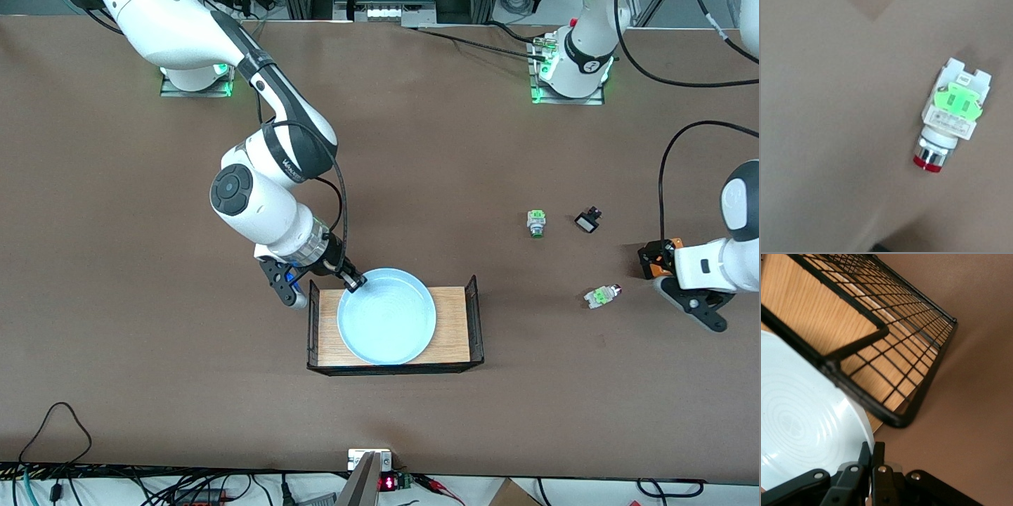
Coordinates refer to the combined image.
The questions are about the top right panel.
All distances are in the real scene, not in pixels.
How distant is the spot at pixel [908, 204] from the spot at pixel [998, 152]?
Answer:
As the crow flies, the spot at pixel [998, 152] to the spot at pixel [908, 204] is 8.5 centimetres.
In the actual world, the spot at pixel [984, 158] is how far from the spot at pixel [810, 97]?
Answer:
The actual distance between the spot at pixel [984, 158] and the spot at pixel [810, 97] is close to 14.3 centimetres.
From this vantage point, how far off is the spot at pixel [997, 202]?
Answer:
From where the picture was taken, the spot at pixel [997, 202] is about 34.1 centimetres away.
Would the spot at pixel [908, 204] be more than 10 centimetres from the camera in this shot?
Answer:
Yes
